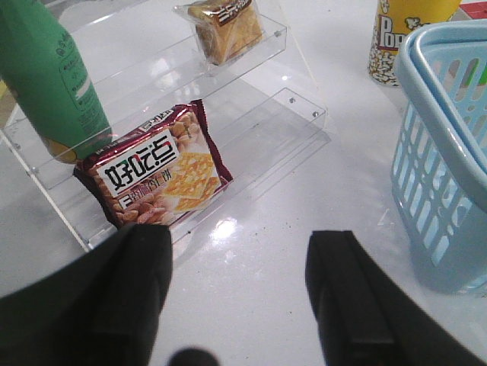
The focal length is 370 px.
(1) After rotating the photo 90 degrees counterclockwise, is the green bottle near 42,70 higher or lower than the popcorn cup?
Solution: lower
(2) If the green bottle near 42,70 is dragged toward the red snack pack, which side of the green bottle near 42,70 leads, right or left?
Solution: right
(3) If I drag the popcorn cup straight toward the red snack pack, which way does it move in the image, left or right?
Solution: left
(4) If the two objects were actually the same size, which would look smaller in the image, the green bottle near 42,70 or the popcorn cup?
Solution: the popcorn cup
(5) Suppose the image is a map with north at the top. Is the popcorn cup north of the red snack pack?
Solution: yes
